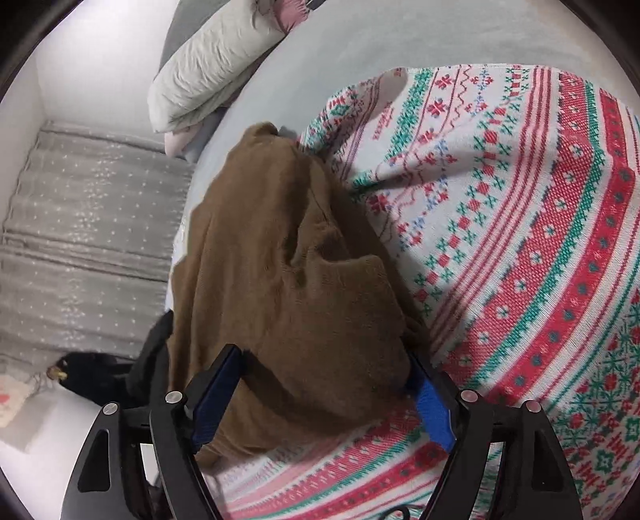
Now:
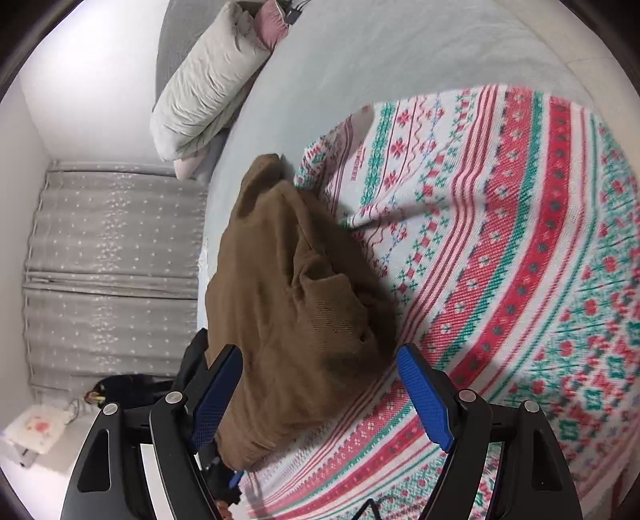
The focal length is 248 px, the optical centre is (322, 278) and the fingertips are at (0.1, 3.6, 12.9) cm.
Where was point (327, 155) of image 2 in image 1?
[350, 109]
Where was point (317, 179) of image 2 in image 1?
[329, 138]
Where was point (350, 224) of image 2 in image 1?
[371, 177]
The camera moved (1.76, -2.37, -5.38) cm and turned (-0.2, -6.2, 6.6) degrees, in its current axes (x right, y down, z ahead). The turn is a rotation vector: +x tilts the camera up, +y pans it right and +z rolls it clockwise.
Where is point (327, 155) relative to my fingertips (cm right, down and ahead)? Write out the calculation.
In image 1: (350, 109)
Lens distortion: too large to triangulate
Depth ≈ 23.2 cm
Right of the camera ≈ 0.5 cm
Down from the camera ≈ -12.7 cm
From the fingertips = (right, down, depth) - fingertips = (0.5, -12.7, 23.2) - (0.1, 3.6, 12.9) = (0.4, -16.3, 10.3) cm
Between the fingers? no
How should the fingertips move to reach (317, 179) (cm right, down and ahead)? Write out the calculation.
In image 1: (329, 138)
Lens distortion: too large to triangulate
Depth ≈ 24.9 cm
Right of the camera ≈ -0.5 cm
Down from the camera ≈ -10.6 cm
From the fingertips = (right, down, depth) - fingertips = (-0.5, -10.6, 24.9) - (0.1, 3.6, 12.9) = (-0.6, -14.2, 12.0) cm
Between the fingers? no
